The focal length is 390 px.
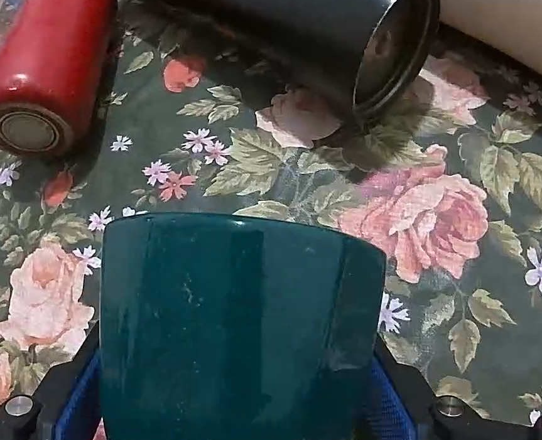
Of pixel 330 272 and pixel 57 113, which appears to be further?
pixel 57 113

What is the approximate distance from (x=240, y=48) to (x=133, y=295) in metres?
0.16

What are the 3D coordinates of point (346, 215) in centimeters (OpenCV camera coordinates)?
(2.8, -0.2, 14.1)

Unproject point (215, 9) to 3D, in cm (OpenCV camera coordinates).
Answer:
(-2.2, -9.0, 14.8)

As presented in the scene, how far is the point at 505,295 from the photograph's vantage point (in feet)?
0.39

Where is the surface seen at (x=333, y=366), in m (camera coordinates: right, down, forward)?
(0.013, 0.028, 0.071)

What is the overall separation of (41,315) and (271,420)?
127 millimetres

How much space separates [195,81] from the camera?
180mm

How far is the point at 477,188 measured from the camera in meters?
0.14

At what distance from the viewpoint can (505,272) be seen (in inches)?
4.81

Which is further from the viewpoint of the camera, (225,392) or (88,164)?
(88,164)

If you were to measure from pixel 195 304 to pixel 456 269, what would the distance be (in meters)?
0.10

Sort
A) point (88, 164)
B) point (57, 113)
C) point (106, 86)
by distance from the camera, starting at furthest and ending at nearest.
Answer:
point (106, 86), point (88, 164), point (57, 113)

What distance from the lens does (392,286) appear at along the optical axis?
12.8cm

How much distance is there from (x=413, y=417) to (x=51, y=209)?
0.564 ft

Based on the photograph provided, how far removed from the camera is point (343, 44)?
0.375 feet

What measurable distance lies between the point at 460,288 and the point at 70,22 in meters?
0.20

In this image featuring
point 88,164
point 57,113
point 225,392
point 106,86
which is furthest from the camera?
point 106,86

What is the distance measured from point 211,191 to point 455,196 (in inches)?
3.77

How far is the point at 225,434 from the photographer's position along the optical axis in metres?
0.06

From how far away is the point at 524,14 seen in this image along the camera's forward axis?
0.384ft

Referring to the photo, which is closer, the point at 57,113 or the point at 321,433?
the point at 321,433

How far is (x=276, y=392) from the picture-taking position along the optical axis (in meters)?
0.06
